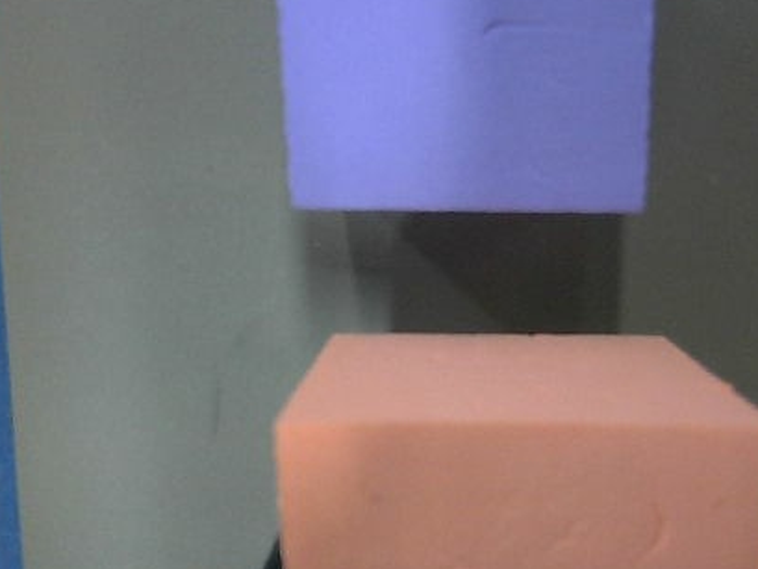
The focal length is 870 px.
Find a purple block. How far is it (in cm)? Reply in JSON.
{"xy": [467, 8], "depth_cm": 13.9}
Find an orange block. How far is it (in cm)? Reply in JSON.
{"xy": [529, 521], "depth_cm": 10.3}
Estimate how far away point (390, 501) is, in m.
0.104
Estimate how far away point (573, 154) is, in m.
0.143
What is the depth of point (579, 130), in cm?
14.2
